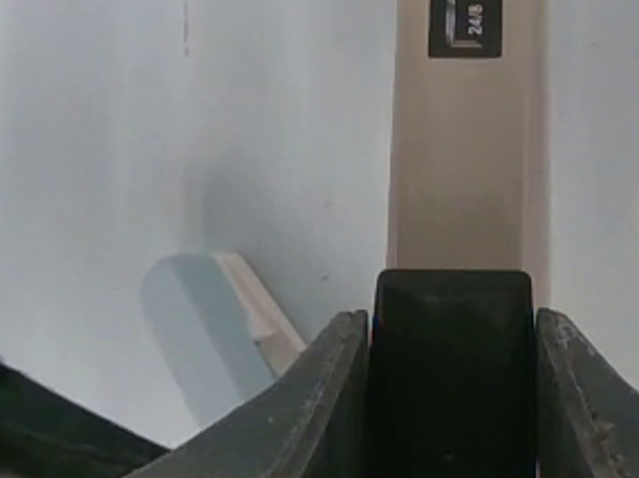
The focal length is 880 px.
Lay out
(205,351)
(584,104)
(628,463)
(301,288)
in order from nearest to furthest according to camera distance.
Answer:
(628,463) < (584,104) < (205,351) < (301,288)

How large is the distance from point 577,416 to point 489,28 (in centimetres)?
8.3

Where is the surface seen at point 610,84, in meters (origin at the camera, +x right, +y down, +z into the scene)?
(0.092, -0.050, 0.268)

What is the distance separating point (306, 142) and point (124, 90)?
10.4 centimetres

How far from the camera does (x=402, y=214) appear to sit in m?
0.154

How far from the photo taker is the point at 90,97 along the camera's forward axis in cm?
41.7

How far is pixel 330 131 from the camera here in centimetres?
33.6

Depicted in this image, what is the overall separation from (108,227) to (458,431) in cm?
30.2

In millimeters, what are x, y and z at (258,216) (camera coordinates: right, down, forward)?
(-23, -10, 359)

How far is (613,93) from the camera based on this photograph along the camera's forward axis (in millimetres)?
268

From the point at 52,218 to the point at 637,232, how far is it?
28.2cm

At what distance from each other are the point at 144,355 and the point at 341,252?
0.117 meters

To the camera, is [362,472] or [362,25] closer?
[362,472]

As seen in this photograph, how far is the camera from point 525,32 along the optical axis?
15.4cm

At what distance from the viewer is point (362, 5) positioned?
326 mm

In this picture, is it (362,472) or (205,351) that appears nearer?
(362,472)

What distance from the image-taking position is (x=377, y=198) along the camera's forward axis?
0.324m

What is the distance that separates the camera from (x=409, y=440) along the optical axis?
0.137 metres

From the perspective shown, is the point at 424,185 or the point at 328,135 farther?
the point at 328,135

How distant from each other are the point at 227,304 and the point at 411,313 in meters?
0.199

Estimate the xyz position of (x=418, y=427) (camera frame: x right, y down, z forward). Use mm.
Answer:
(16, 29, 137)

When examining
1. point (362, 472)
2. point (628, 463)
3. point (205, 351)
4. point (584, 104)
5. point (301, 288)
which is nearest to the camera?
point (628, 463)

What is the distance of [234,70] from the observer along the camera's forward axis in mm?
365
